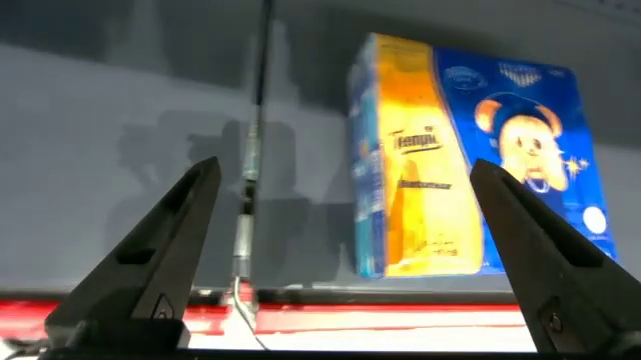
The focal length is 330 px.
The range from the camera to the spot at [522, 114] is twenty-one centimetres.
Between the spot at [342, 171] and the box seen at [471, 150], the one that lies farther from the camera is the spot at [342, 171].
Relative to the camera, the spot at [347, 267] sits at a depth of twenty-one centimetres.
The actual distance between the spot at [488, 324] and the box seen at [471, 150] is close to thirteen centimetres.
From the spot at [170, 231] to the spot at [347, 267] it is fourteen centimetres.
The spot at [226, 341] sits nineteen centimetres from the camera.
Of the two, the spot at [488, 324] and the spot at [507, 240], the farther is the spot at [488, 324].
